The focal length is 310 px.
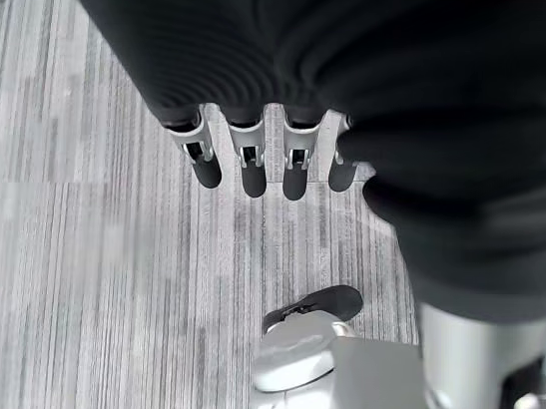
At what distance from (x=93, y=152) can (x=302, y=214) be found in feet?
1.43

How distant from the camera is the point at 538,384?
0.09 meters

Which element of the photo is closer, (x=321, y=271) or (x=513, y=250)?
(x=513, y=250)

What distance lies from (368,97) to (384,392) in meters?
0.20

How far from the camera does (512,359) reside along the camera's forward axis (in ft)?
0.24

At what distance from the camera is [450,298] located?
0.243 ft

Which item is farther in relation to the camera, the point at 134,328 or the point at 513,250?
the point at 134,328

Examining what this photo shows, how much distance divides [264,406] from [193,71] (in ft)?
0.80

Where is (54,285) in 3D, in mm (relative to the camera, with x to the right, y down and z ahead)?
(-419, 157, 599)

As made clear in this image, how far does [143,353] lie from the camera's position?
566 millimetres

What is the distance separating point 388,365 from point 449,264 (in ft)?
0.55

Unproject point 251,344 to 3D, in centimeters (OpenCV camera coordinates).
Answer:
(-4.0, 25.7, 55.2)

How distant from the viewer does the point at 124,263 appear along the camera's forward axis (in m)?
0.60

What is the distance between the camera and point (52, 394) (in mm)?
564

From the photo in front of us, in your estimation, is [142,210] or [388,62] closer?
[388,62]

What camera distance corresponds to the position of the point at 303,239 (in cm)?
58.6

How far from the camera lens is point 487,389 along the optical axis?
80 millimetres

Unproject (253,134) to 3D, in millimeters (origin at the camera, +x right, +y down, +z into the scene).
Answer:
(-10, -36, 163)

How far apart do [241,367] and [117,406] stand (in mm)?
241

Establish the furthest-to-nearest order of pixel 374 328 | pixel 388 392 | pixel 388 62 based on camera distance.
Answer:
1. pixel 374 328
2. pixel 388 392
3. pixel 388 62

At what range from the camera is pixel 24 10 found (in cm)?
71.4

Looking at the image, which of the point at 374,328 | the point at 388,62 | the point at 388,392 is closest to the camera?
the point at 388,62

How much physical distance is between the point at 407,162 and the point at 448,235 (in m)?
0.02
